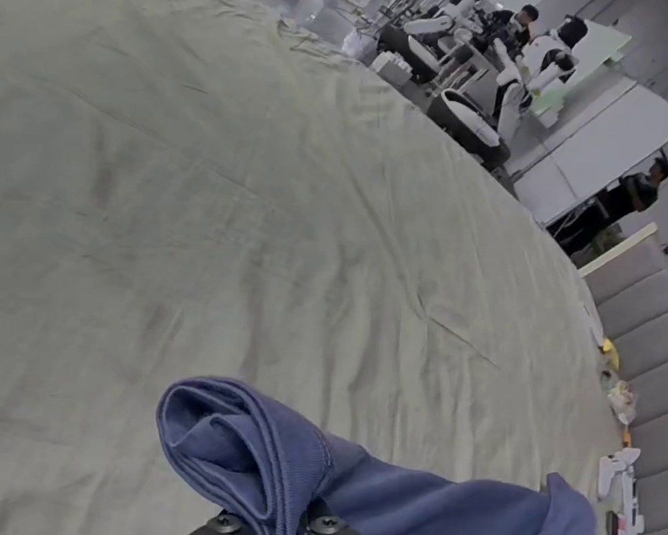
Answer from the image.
Operator: Please report the distance between the lens and point (141, 340). Measure in meters.
Robot: Point (141, 340) sits about 0.212 m away.
Operator: Please report the distance between the lens and point (315, 417). Measure in meters.
Robot: Maybe 0.260 m.
Operator: Going by depth from the camera, is point (256, 383) the nearer one relative to point (444, 115)?
Robot: Yep
Operator: Which is more close to camera, point (421, 72) or point (354, 283)?
Robot: Should be point (354, 283).
Operator: How far into the scene is point (108, 46), counting from the camera? Measure in meters.
Robot: Roughly 0.365 m.
Operator: Please compute the straight-line distance between point (315, 417) and point (354, 283). Measure in meters.
Robot: Just about 0.150 m.
